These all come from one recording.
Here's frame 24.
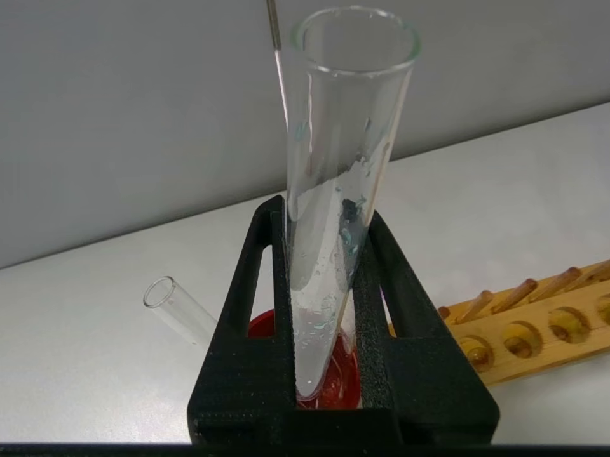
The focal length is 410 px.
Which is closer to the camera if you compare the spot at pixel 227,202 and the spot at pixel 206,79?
The spot at pixel 206,79
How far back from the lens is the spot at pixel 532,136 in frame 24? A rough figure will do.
~42 cm
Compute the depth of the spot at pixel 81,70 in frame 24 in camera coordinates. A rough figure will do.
~25 cm
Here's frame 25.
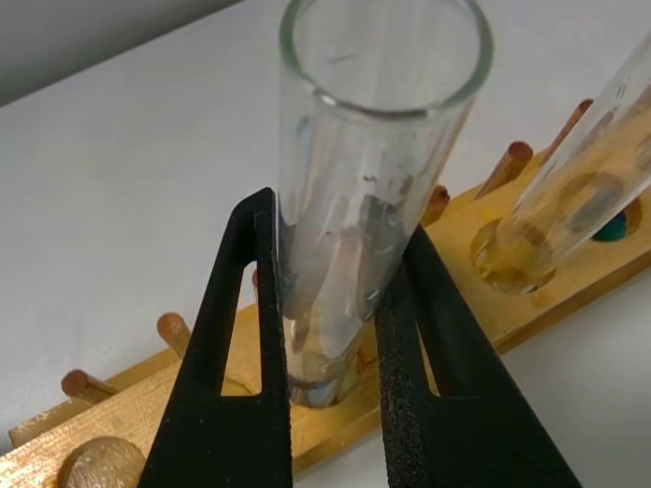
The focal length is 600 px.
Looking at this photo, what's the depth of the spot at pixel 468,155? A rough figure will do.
~28 cm
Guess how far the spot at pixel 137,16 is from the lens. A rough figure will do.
~29 cm
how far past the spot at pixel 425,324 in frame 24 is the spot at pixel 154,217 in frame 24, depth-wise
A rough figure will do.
~31 cm
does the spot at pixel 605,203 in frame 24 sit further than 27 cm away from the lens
Yep
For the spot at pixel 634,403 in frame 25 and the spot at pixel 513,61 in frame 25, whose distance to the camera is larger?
The spot at pixel 513,61 in frame 25
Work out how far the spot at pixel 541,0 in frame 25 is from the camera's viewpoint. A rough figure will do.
~31 cm
